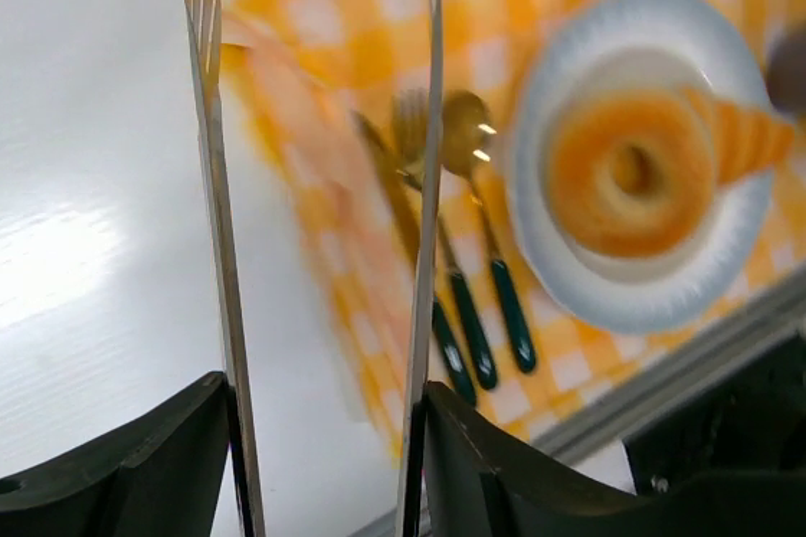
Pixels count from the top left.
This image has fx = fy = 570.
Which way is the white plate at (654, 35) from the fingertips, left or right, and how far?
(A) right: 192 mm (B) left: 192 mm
(A) right: 192 mm
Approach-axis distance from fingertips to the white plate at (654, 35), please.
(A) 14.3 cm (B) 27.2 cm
(B) 27.2 cm
